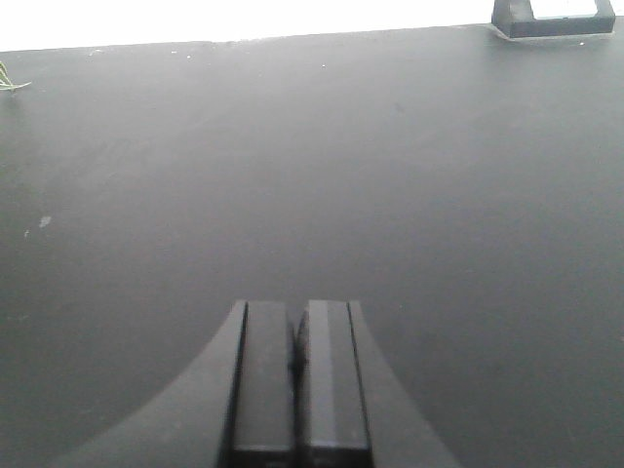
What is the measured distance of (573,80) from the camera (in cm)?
57.0

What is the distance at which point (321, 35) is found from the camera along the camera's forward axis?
33.44 inches

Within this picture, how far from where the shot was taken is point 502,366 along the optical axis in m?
0.253

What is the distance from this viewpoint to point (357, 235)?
1.169 ft

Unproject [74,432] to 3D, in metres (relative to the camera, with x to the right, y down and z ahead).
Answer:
(-0.110, 0.107, 0.236)

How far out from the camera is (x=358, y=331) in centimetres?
10.1

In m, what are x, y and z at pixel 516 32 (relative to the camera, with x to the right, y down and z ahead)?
(0.321, -0.268, 0.723)

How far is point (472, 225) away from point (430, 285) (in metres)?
0.075

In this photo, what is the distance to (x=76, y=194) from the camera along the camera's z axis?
431mm

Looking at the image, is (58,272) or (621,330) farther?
(58,272)

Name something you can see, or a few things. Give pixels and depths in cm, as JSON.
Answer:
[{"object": "black worktop", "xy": [389, 195], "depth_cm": 39.7}]

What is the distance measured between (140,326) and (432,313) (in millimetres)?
176

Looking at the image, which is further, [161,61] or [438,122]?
[161,61]

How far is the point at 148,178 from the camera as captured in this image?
449 mm

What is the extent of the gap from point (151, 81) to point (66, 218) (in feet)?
1.106

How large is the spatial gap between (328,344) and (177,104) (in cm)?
54.9

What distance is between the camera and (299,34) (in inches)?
33.68

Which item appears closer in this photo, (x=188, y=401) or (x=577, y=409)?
(x=188, y=401)
